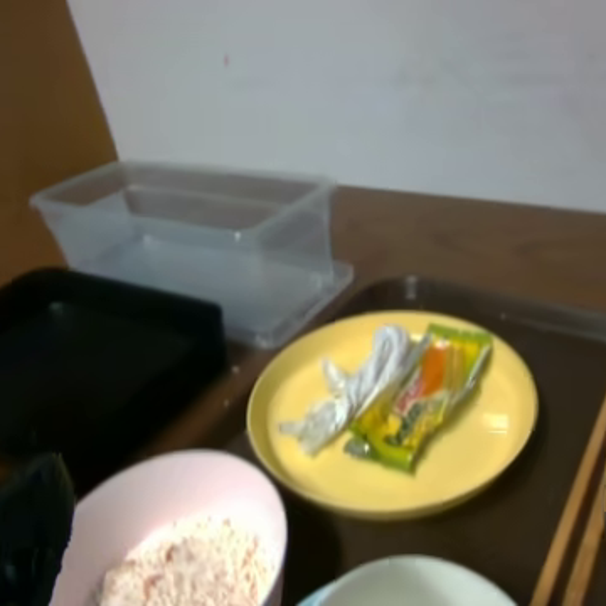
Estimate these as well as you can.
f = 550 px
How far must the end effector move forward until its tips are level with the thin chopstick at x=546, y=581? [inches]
4.2 inches ahead.
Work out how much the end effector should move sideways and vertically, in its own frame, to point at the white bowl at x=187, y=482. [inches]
Go 3.1 inches left and 5.6 inches down.
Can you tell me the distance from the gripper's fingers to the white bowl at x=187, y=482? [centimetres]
22.7 centimetres away.
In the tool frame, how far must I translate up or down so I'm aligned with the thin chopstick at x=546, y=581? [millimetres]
Move 155 millimetres down.
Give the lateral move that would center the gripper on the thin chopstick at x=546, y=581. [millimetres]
Close to 101 millimetres right.
